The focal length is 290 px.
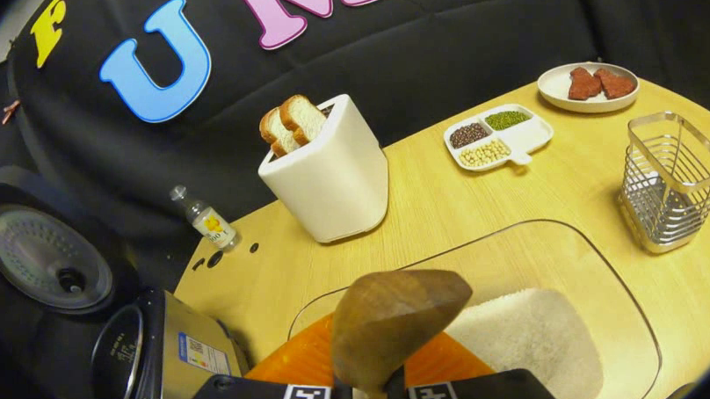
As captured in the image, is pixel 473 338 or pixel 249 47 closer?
pixel 473 338

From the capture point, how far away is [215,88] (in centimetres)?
53.2

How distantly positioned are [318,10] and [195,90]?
1.103ft

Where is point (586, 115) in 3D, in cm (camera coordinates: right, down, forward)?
(36.7, -14.6, 31.8)

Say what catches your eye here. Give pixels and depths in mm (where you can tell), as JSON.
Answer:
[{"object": "plate", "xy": [559, 87], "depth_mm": 403}, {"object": "white toaster", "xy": [329, 171], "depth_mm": 336}, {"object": "clear glass dish", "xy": [619, 286]}, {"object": "small bottle", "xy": [206, 220], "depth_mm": 522}, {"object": "chopstick holder", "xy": [670, 180]}, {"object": "wooden spoon", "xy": [392, 325], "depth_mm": 70}]

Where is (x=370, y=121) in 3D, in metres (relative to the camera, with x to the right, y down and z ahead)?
(0.034, -0.201, 0.625)

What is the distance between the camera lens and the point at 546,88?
41.2cm

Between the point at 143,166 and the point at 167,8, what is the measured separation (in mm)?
472

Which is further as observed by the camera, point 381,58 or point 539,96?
point 381,58

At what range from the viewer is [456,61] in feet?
1.824

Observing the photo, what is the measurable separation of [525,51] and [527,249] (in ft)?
2.086

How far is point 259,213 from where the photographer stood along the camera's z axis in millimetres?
662

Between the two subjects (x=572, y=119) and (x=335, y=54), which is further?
(x=335, y=54)

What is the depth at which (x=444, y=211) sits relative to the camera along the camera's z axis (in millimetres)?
357

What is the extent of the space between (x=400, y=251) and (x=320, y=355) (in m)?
0.259

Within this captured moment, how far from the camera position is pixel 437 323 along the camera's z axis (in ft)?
0.227

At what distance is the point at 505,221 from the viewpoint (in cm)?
28.7

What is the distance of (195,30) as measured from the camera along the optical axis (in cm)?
44.1
